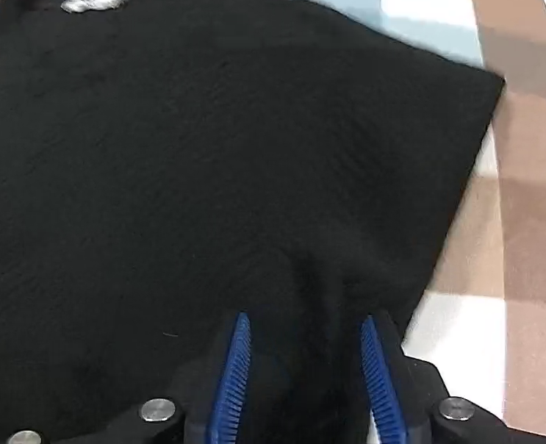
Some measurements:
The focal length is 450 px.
Tell me the distance between the camera and point <257, 63>.
Answer:
0.243m
distance from camera to point <91, 6>?
Answer:
0.312m
Identify whichever of point <244, 437> and point <450, 270> lies farther from the camera.
Answer:
point <450, 270>
Which one is farther, camera-wise: point <183, 6> or point <389, 330>?
Answer:
point <183, 6>
Estimate the camera's range to point <371, 59>.
Answer:
0.237m
Checking: how far is point <389, 330> from point <450, 270>?
Answer:
0.091m
